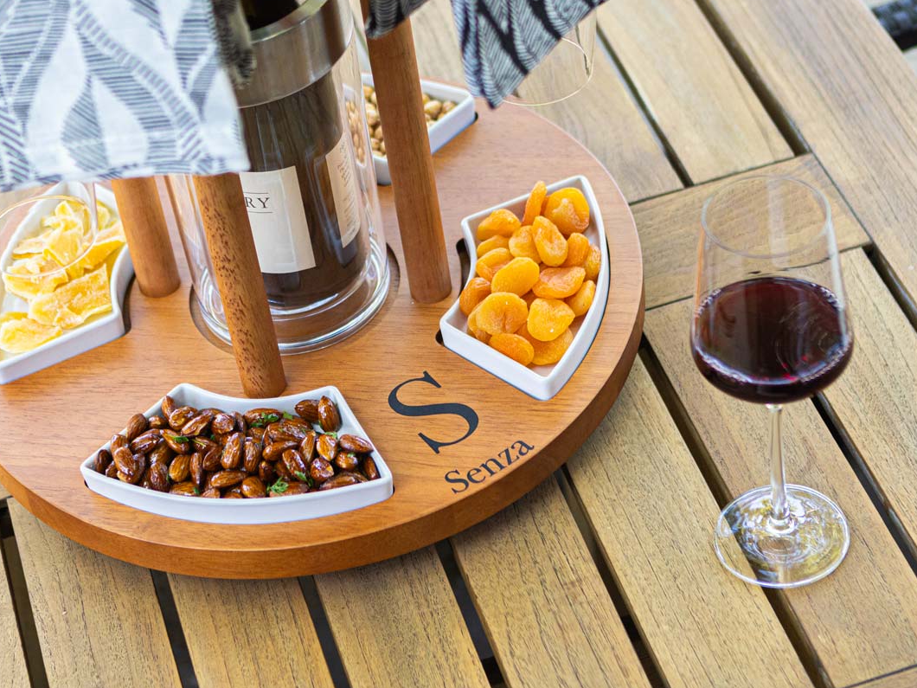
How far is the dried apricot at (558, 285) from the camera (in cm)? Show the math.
Endpoints: (536, 282), (583, 283)
Actual span ~ 3.8 cm
Apparent span = sqrt((583 - 536)**2 + (283 - 282)**2) = 47 px
Focal length ~ 1530 px
Distance from the camera = focal length * actual span / apparent span = 1530 * 3.8 / 47 = 123.7 cm
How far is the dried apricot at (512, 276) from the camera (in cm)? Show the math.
Endpoints: (492, 278), (539, 277)
Actual span ~ 3.7 cm
Apparent span = sqrt((539 - 492)**2 + (278 - 277)**2) = 47 px
Distance from the camera = focal length * actual span / apparent span = 1530 * 3.7 / 47 = 120.4 cm
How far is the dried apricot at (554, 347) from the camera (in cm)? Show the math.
Endpoints: (530, 338), (573, 337)
Actual span ~ 3.4 cm
Apparent span = sqrt((573 - 530)**2 + (338 - 337)**2) = 43 px
Distance from the camera = focal length * actual span / apparent span = 1530 * 3.4 / 43 = 121.0 cm
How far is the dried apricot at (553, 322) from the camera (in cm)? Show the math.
Endpoints: (527, 318), (574, 318)
Actual span ~ 3.7 cm
Apparent span = 574 - 527 = 47 px
Distance from the camera = focal length * actual span / apparent span = 1530 * 3.7 / 47 = 120.4 cm
